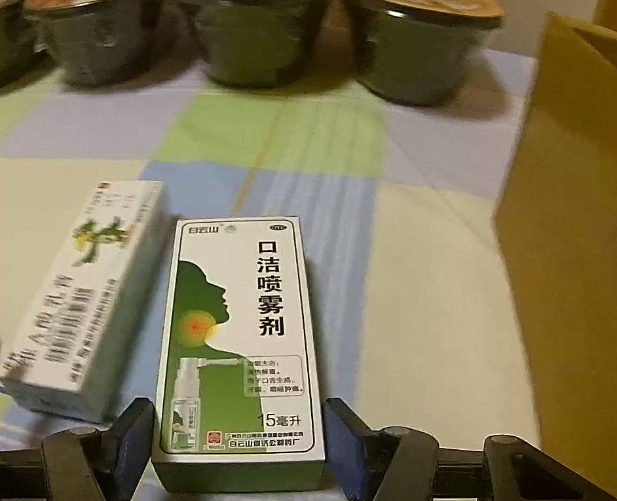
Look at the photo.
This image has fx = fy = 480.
Operator: Can you see whether pixel (164, 224) or pixel (503, 373) is farther from the camera? Use a full sentence.
Robot: Comparing how far pixel (164, 224) and pixel (503, 373) are from the camera, the farther is pixel (164, 224).
Operator: Can the camera see the green spray box right now?
Robot: yes
Operator: Find the white ointment box. Give the pixel, then the depth in centimeters. It may not be in the frame, in which case answer null.
Robot: (92, 290), 19 cm
